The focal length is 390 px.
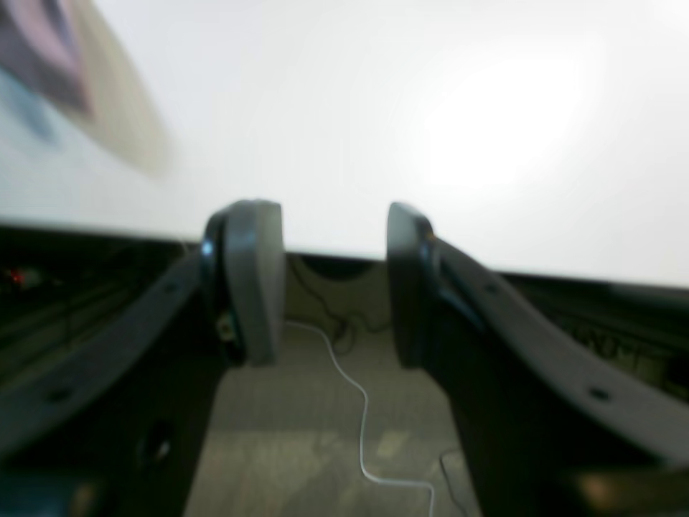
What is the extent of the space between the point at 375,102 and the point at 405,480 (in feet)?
3.666

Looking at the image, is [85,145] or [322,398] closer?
[85,145]

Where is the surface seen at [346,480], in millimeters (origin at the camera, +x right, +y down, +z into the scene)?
(4, 580, 1024)

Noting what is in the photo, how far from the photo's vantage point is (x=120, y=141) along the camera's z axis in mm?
171

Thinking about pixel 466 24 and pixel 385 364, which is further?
pixel 385 364

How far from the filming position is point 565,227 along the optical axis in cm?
23.3

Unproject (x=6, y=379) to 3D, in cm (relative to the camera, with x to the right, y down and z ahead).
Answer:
(-30.0, 10.7, 33.6)

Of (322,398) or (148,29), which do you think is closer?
(148,29)

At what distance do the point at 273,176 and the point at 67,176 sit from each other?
3.51 inches

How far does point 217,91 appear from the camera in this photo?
0.585 ft

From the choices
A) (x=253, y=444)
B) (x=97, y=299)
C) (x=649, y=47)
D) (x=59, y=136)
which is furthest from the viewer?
(x=253, y=444)

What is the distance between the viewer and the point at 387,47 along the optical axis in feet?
0.636

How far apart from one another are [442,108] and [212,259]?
0.166m

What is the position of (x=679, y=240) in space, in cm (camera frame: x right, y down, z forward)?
(21.4, -1.1, 25.6)

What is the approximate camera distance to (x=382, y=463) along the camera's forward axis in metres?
1.046

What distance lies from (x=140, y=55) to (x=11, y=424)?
0.170 meters

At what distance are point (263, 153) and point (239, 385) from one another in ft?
2.787

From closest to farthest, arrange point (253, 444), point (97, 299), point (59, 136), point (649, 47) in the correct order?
point (59, 136)
point (649, 47)
point (97, 299)
point (253, 444)

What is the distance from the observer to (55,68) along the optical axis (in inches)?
6.17

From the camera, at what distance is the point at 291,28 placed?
182 mm

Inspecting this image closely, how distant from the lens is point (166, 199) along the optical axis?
0.585 ft

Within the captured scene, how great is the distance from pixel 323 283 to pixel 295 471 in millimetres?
481

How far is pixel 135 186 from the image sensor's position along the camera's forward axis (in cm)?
17.5
